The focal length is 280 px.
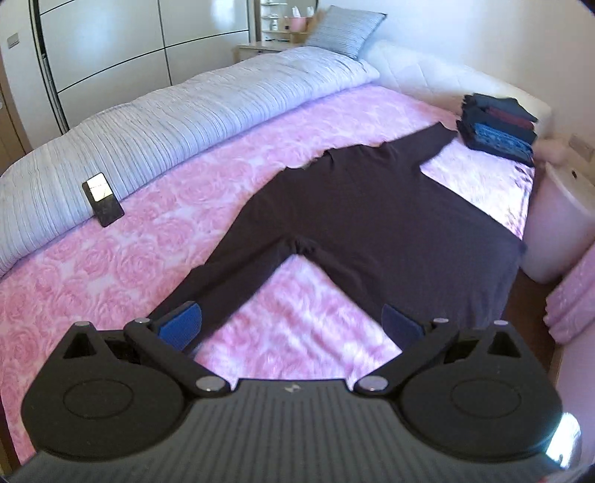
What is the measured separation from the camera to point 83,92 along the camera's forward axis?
3.750ft

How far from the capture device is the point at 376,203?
515 millimetres

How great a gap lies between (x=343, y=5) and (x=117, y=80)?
1399 millimetres

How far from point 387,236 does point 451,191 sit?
0.250 metres

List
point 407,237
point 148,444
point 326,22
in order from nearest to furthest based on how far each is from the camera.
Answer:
1. point 148,444
2. point 407,237
3. point 326,22

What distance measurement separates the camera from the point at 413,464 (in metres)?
0.035

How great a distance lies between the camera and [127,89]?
4.367 ft

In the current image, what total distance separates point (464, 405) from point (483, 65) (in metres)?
1.281

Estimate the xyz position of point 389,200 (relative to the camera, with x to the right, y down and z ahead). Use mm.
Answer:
(186, -80, 522)

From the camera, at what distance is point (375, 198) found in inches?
20.59

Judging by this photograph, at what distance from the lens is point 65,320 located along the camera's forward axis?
34.8 cm

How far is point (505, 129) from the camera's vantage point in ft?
2.145

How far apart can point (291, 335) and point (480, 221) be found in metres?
0.468

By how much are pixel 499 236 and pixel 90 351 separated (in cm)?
65.9

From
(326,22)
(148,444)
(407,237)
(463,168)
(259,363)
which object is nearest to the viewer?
(148,444)

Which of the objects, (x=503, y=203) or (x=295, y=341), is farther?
(x=503, y=203)

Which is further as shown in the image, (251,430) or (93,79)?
(93,79)

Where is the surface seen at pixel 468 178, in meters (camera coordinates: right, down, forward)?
(0.454, -0.162, 0.608)

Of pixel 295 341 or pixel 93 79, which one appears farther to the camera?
pixel 93 79

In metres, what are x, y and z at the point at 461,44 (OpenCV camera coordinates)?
(0.695, -0.819, 0.776)

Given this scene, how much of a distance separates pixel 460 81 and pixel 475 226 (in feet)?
2.355

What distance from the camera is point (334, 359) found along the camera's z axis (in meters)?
0.333

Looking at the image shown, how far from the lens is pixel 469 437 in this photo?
37mm
